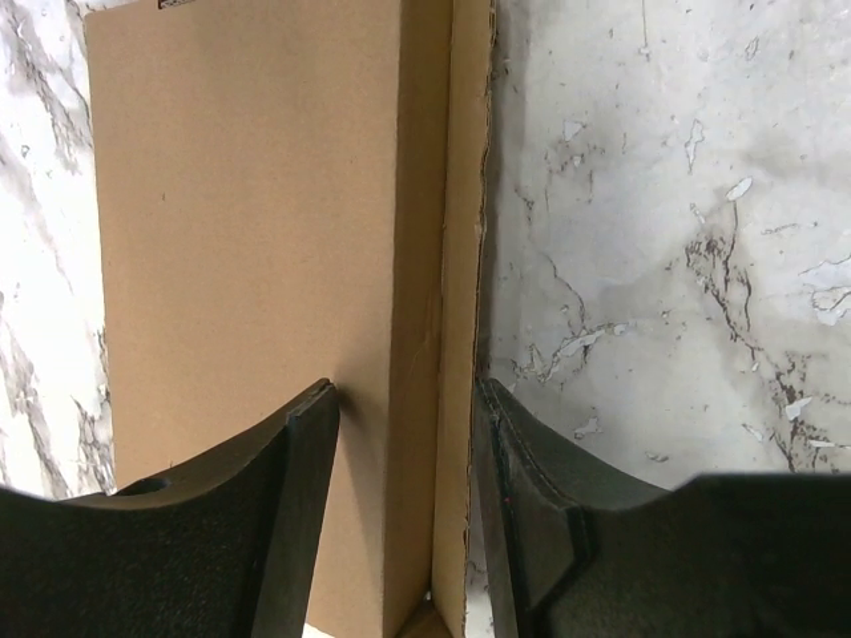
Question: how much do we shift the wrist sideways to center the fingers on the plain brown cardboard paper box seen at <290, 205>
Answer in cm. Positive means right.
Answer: -3.2

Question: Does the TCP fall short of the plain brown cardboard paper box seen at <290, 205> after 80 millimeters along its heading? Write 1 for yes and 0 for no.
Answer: 0

